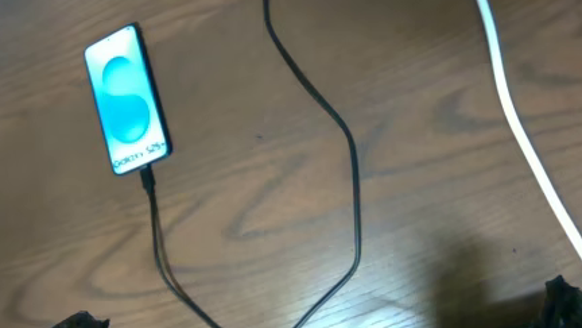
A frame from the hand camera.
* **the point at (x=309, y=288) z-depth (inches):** 16
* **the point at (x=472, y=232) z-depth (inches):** 15
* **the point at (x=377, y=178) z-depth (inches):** 16
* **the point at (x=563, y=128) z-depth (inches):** 14
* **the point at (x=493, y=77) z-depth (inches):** 15
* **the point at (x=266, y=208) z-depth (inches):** 17
